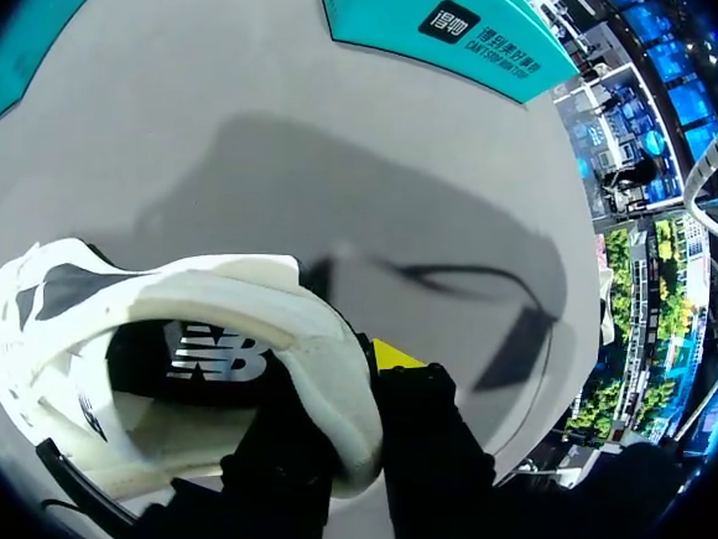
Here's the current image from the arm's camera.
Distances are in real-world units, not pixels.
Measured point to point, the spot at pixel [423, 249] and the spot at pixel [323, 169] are 10.5cm apart.
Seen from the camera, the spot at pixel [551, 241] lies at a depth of 32.1cm.
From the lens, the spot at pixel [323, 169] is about 18.6cm away.
